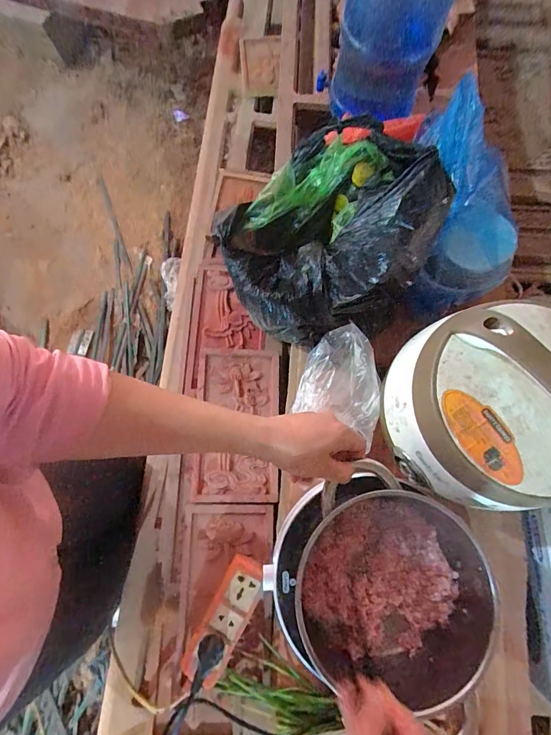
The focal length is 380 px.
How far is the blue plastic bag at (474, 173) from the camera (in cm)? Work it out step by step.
Endpoints: (469, 72), (455, 308)
True size ≈ 36.5 cm
Size in pixels = √((469 - 455)² + (308 - 72)²) = 236 px
Distance from the camera = focal length · true size / size in pixels = 380 · 36.5 / 236 = 58.8 cm
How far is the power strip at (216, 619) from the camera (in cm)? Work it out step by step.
Endpoints: (251, 559), (190, 681)
True size ≈ 19.1 cm
Size in pixels = √((251 - 190)² + (681 - 559)²) = 136 px
Distance from the camera = focal length · true size / size in pixels = 380 · 19.1 / 136 = 53.4 cm
